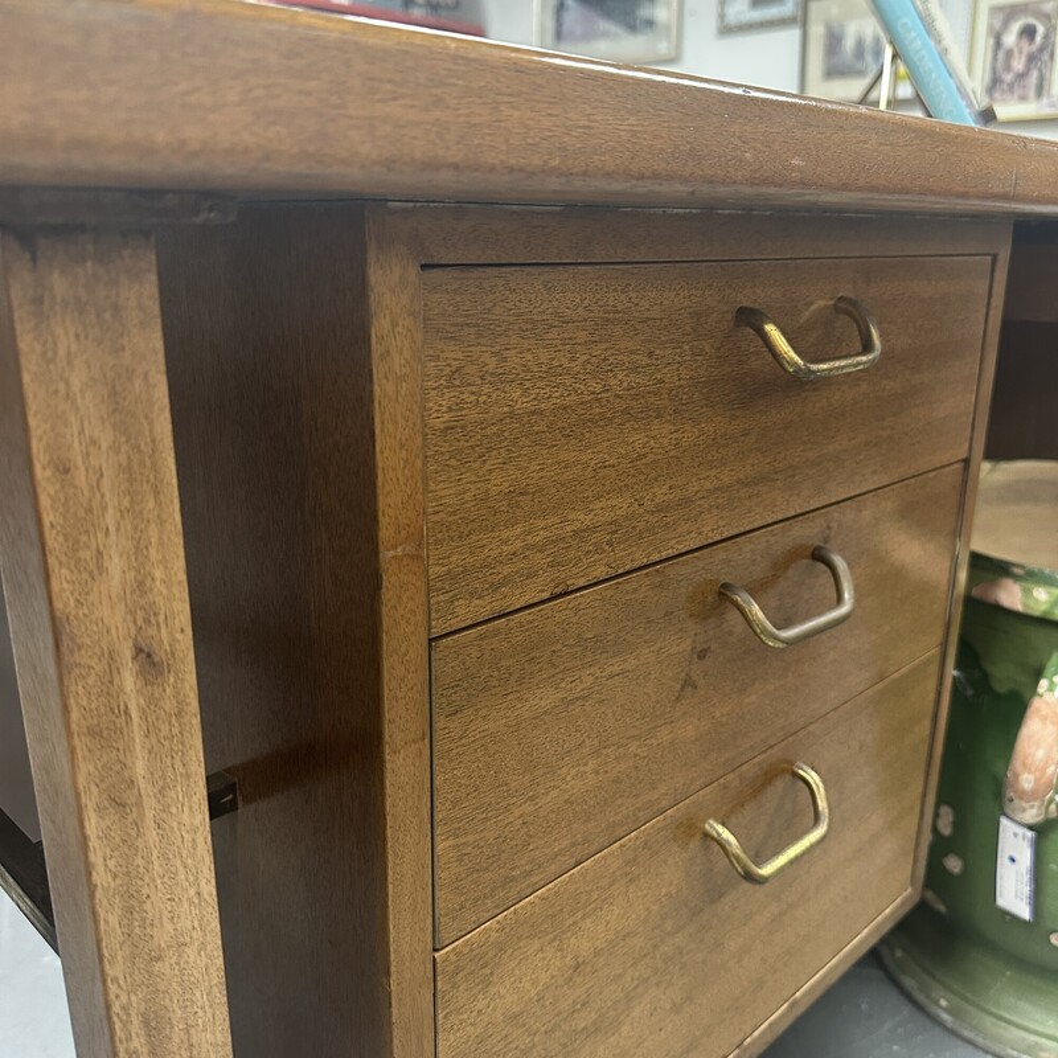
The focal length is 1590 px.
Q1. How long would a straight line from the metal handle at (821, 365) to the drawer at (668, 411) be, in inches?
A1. roughly 4.3 in

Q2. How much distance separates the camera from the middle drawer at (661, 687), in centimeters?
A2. Somewhere near 97.7 cm.

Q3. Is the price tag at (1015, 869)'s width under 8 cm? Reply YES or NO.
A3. YES

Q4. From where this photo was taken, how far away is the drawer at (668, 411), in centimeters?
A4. Approximately 92.1 cm.

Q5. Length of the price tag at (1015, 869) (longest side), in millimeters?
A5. About 86 mm, I think.

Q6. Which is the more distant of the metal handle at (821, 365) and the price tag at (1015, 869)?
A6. The price tag, I'd say.

